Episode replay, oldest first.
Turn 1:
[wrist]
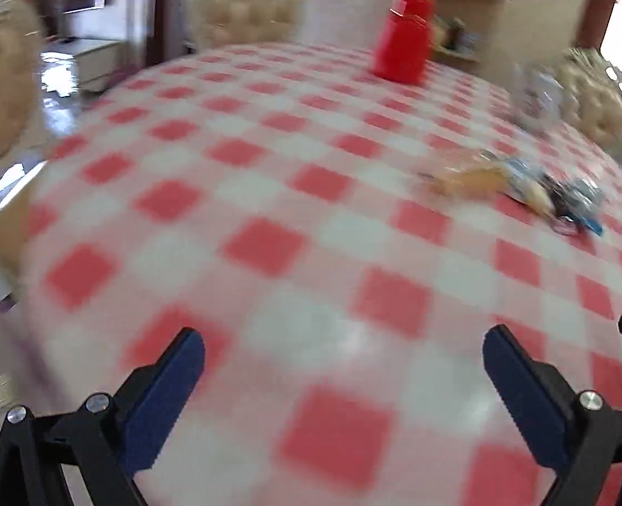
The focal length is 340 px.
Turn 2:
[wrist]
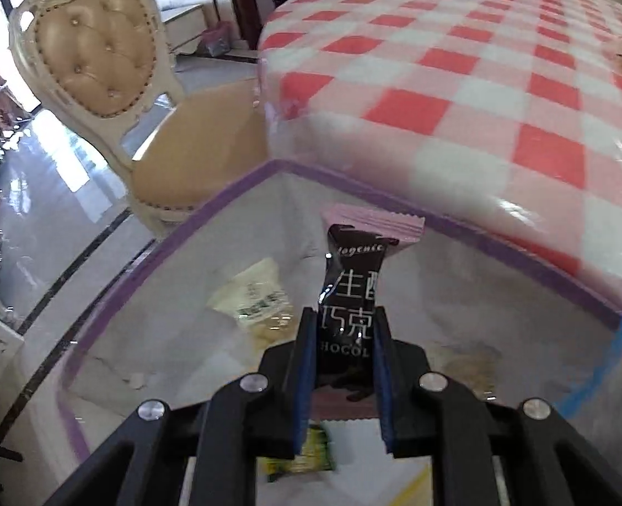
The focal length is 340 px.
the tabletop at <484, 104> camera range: 23cm
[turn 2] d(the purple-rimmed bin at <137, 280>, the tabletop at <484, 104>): 30cm
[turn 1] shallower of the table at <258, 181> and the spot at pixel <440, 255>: the spot at pixel <440, 255>
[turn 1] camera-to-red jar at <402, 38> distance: 64cm
